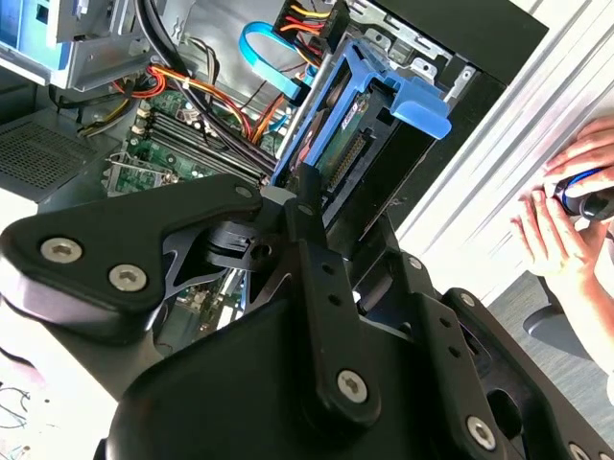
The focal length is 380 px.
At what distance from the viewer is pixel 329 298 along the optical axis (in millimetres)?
83

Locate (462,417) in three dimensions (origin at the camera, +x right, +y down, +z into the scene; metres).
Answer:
(0.028, 0.034, 0.068)

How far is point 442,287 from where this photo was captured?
529mm

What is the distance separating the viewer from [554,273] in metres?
0.465

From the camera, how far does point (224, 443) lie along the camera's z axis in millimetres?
54

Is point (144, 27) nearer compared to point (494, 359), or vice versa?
point (494, 359)

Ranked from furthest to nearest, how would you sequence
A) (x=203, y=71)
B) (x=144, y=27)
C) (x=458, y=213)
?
(x=458, y=213) > (x=203, y=71) > (x=144, y=27)

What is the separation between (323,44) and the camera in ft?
0.691

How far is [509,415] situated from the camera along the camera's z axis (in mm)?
93

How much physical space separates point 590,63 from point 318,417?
0.468 metres

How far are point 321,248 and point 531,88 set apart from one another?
40.2cm

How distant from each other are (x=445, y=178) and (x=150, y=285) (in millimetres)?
428

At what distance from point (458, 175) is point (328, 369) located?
16.73 inches

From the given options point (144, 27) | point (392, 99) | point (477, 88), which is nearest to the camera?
point (392, 99)

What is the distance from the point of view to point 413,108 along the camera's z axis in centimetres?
11.4

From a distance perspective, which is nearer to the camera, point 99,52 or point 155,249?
point 155,249

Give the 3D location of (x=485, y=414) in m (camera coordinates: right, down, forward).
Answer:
(0.034, 0.036, 0.072)

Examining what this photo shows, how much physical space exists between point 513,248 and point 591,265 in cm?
8.4

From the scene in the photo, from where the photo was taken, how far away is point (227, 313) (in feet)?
1.700

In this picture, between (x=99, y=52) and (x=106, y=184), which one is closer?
(x=99, y=52)

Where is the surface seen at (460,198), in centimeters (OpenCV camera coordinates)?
(18.8, -3.5, 45.7)

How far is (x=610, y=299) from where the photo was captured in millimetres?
478

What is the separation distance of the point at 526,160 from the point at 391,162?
380 mm
